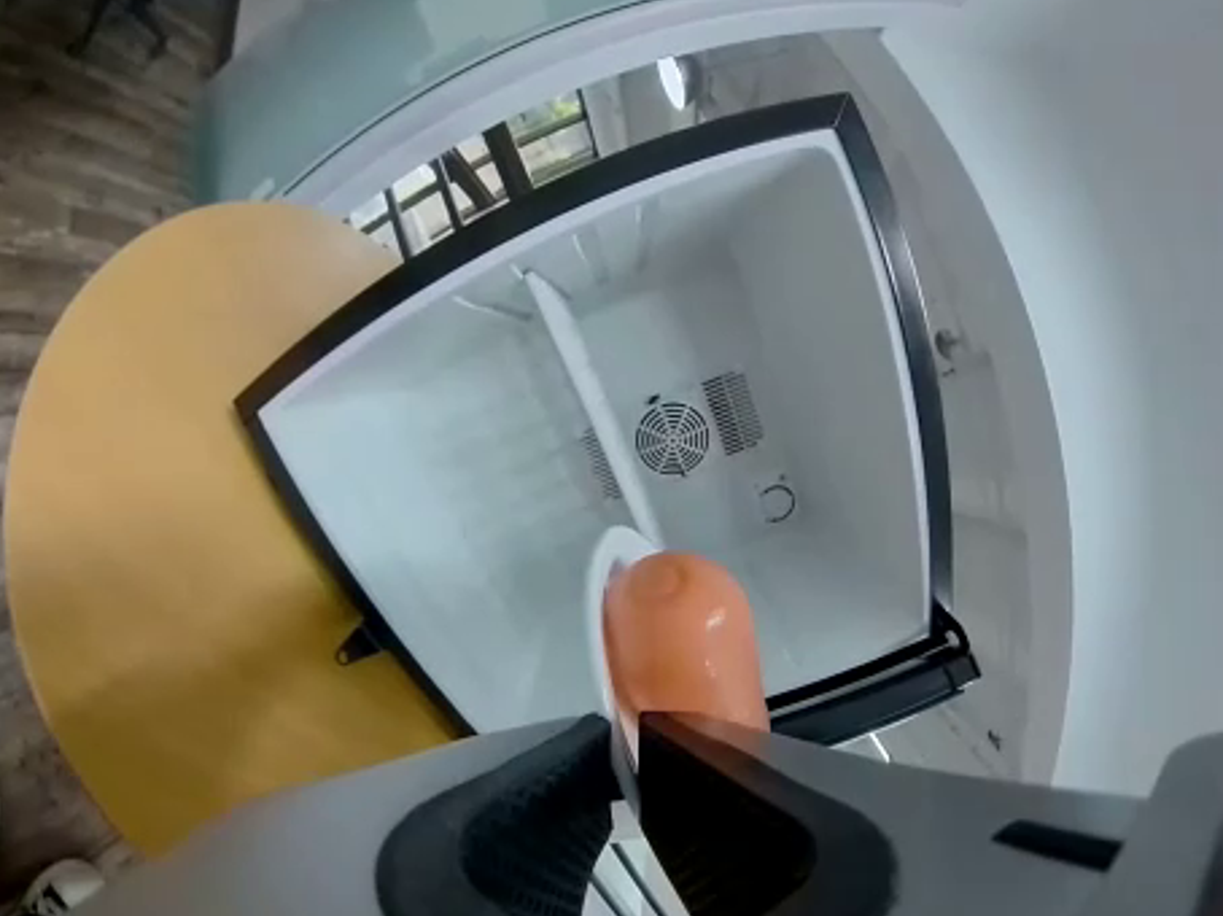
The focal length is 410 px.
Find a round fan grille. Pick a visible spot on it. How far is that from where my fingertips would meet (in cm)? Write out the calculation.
Where the fingertips would meet: at (649, 700), depth ≈ 11.0 cm
Round fan grille: at (669, 432), depth ≈ 43.2 cm
Forward = object depth − fingertip depth = 43.2 − 11.0 = 32.2 cm
Right of the fingertips ≈ 4.4 cm
Down from the fingertips ≈ -14.1 cm
Straight-line distance = √(forward² + right² + down²) = √(32.2² + 4.4² + (-14.1)²) = 35.4 cm
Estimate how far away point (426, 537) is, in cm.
37.7
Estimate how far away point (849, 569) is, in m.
0.391
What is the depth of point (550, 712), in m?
0.390
